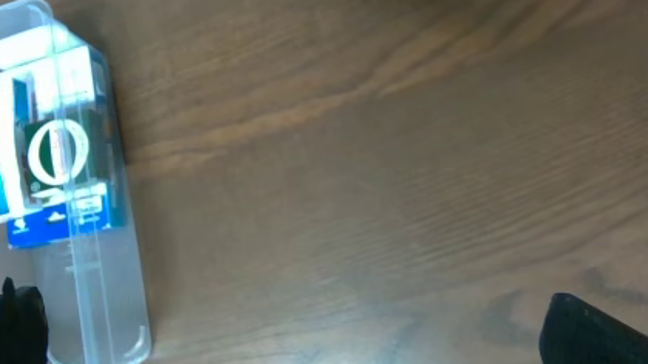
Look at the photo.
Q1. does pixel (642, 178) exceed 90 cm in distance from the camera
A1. No

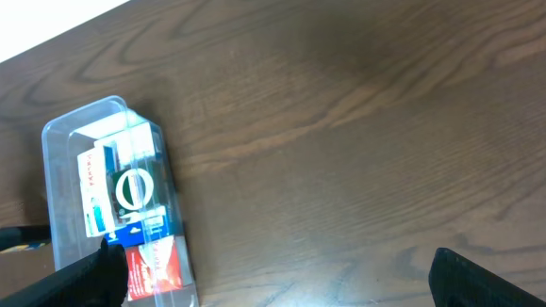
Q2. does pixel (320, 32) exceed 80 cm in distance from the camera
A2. No

